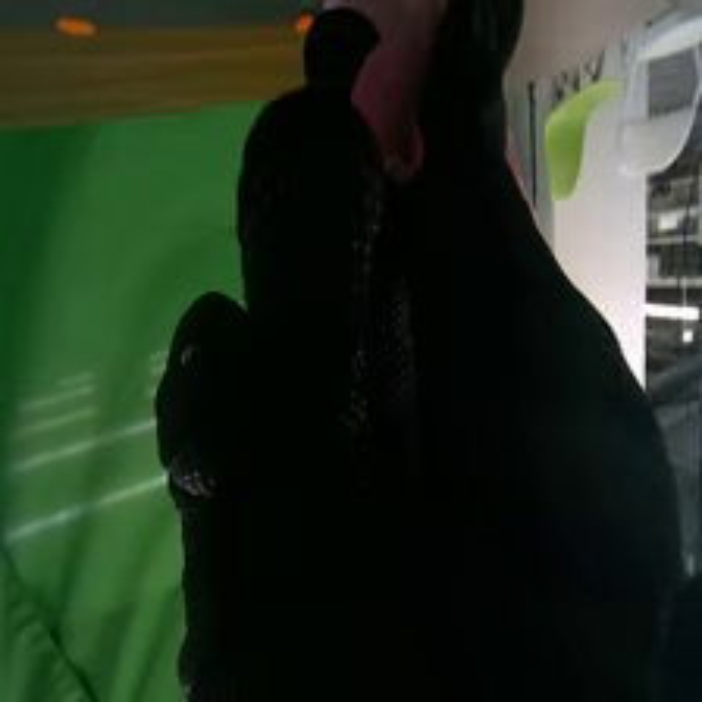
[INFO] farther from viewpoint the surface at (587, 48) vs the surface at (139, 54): the surface at (587, 48)
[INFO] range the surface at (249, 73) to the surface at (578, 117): 279.3 cm
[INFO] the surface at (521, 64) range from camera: 41.0 cm
